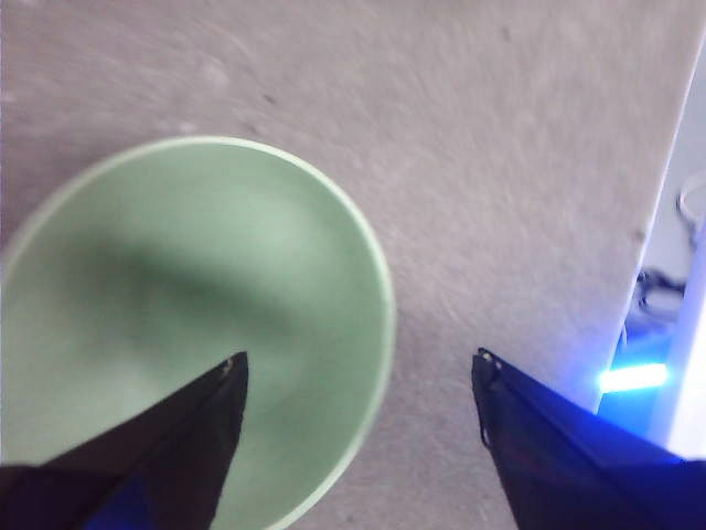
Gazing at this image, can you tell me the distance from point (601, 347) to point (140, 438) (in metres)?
0.283

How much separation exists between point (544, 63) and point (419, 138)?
101 millimetres

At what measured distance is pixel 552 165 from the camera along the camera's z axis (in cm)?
32.1

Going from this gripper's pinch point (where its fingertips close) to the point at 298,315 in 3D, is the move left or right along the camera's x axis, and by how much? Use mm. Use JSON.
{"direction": "left", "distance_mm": 34}

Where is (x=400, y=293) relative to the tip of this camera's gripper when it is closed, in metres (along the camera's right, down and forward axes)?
(0.024, -0.010, 0.169)

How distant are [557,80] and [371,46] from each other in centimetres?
12.6

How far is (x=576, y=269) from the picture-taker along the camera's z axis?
306 mm

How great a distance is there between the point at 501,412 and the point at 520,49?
1.017ft

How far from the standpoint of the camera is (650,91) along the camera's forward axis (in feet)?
1.093

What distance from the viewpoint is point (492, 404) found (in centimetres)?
10.2

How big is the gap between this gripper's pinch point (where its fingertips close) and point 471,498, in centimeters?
8.1

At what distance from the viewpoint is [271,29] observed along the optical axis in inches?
13.51

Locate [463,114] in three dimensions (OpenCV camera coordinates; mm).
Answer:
(67, -99, 328)

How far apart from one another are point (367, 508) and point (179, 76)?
0.293 metres

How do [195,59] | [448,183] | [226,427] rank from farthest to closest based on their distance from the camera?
[195,59] → [448,183] → [226,427]

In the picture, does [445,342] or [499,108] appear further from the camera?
[499,108]

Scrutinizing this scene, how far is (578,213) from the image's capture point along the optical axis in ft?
1.031

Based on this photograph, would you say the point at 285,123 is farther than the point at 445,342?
Yes

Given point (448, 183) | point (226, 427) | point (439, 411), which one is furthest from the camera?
point (448, 183)

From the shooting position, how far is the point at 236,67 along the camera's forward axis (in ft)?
1.103

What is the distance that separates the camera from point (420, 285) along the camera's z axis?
0.995 ft

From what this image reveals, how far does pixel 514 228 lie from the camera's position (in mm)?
312

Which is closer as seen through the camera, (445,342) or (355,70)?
(445,342)

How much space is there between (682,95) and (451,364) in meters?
0.237

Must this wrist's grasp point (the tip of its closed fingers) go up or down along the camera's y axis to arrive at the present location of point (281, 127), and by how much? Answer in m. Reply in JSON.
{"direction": "up", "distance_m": 0.117}

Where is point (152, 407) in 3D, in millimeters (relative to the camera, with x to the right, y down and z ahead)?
(-35, 24, 83)

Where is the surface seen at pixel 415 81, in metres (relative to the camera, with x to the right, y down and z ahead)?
(0.036, -0.122, 0.333)
